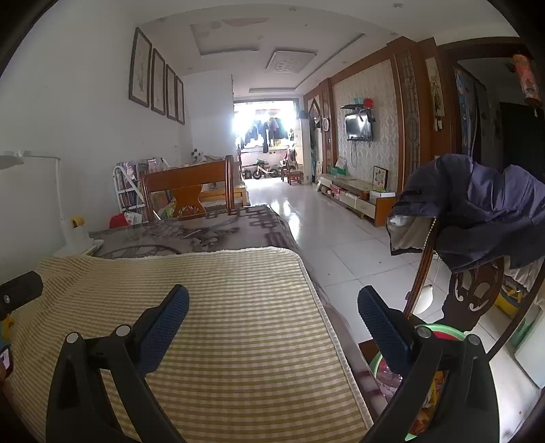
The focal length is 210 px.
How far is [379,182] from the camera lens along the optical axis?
8.756 feet

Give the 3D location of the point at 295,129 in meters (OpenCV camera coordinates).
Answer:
(0.597, -2.607, 5.011)

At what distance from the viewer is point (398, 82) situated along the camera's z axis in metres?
1.70

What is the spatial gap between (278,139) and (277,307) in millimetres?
5511

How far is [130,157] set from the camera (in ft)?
4.03

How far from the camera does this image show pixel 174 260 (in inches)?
17.71

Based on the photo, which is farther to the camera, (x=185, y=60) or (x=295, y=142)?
(x=295, y=142)

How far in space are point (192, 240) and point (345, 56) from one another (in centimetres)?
347.4

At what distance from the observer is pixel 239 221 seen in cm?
67.8

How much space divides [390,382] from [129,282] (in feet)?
1.80

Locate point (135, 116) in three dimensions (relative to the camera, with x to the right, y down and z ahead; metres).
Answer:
(-1.115, -0.923, 1.245)

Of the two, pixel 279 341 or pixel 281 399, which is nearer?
pixel 281 399

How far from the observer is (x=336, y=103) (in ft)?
11.29

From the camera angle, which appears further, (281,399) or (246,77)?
(246,77)

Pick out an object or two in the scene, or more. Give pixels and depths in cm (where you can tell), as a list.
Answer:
- green-rimmed trash bin (377, 362): 25.3 cm
- blue jacket (484, 204)
- grey patterned cloth (204, 232): 61.7 cm
- carved wooden chair (477, 293)

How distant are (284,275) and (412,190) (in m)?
0.45

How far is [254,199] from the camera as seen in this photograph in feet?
12.78

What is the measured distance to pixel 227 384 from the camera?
0.596ft
